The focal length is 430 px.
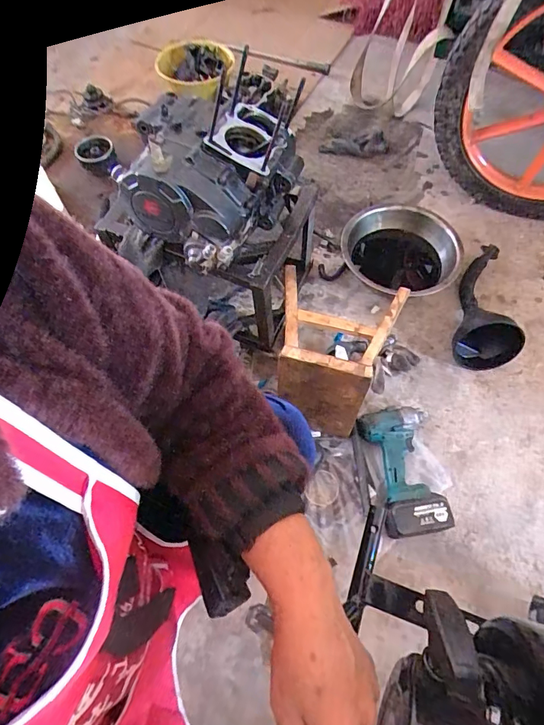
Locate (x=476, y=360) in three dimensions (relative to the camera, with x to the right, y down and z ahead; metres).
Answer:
(0.483, -0.005, 1.017)

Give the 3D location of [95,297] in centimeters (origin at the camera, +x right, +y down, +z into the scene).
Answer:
(-10.0, -3.7, 24.3)

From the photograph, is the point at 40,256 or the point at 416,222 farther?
the point at 416,222

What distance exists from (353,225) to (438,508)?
0.763 m

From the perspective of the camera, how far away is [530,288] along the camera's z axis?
112.2 cm

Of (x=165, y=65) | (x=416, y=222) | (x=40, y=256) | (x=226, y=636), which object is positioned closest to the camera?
(x=40, y=256)

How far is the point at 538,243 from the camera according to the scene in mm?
1171

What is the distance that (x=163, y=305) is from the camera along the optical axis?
324 mm

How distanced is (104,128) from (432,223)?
1.092 metres

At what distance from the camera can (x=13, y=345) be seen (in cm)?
19.4

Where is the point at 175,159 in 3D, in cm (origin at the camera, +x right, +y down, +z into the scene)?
(-15.0, -31.8, 67.3)

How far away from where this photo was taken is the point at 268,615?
75.9 centimetres

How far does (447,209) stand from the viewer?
1284 mm

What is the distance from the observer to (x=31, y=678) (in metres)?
0.222

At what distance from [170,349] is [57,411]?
123 millimetres

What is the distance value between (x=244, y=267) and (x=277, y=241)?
12.1 centimetres

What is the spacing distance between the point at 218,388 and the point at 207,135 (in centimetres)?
50.5

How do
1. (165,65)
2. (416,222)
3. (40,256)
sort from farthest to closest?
(165,65), (416,222), (40,256)

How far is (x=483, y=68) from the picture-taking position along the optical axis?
0.989 m

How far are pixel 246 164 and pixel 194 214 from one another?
11.7 centimetres

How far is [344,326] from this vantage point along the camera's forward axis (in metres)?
0.791

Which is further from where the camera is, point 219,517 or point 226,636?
point 226,636

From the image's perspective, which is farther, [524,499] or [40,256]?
[524,499]
